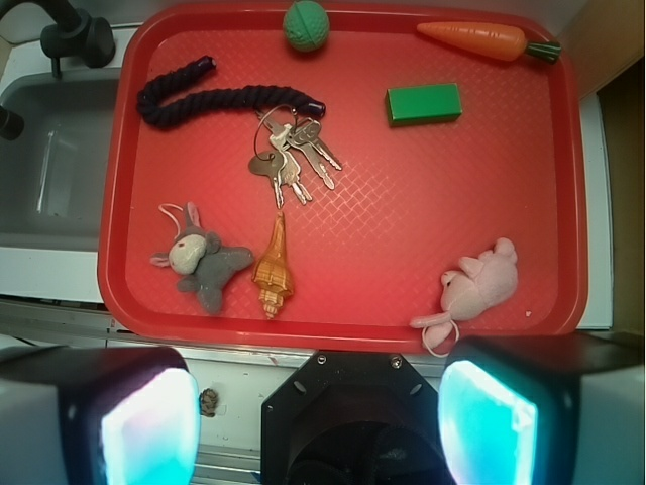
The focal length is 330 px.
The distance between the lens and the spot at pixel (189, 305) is 28 cm.
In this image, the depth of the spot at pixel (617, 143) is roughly 27 cm.
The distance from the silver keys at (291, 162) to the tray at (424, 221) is 12 cm.
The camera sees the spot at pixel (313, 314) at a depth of 28 cm.
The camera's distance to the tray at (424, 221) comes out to 28 cm.
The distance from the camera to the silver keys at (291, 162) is 29 cm.
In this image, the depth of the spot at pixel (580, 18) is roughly 25 cm.
